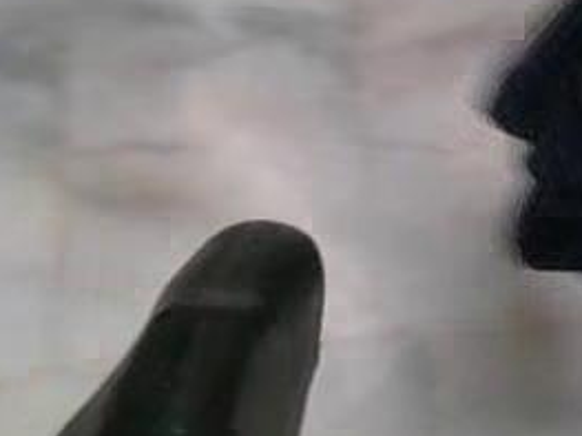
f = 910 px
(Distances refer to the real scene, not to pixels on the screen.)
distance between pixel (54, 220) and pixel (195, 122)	150 millimeters
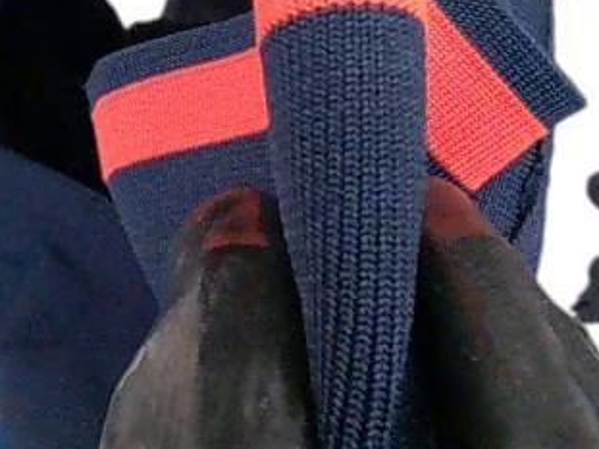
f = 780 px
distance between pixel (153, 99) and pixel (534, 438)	74 millimeters
